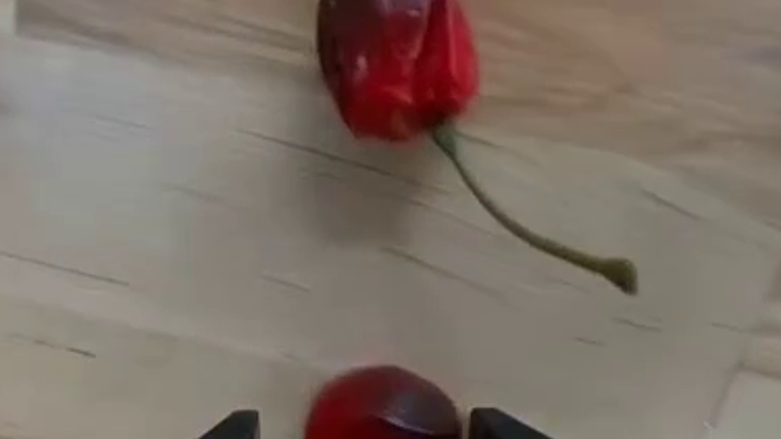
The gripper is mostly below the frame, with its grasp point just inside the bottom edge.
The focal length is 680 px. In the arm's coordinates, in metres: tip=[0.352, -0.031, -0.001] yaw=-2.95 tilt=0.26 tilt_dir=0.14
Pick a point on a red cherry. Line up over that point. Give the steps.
Red cherry: at (384, 435)
Going straight down, the gripper lands at: (374, 437)
Offset right in the picture ≈ 0.003 m
Offset up in the picture ≈ 0.005 m
Picture right, in the arm's axes = (cos(yaw), sin(yaw)) = (cos(-2.95), sin(-2.95)) = (-0.982, -0.190)
Picture up, in the arm's axes = (-sin(yaw), cos(yaw)) = (0.190, -0.982)
Move = offset right · picture right + offset up · picture up = 0.003 · (-0.982, -0.190) + 0.005 · (0.190, -0.982) = (-0.002, -0.005) m
New position = tip + move = (0.352, -0.031) + (-0.002, -0.005) = (0.350, -0.036) m
Distance to move = √((-0.002)² + (-0.005)²) = 0.005 m
Lined up to begin with (within 0.02 m)? 0.005 < 0.02, so yes
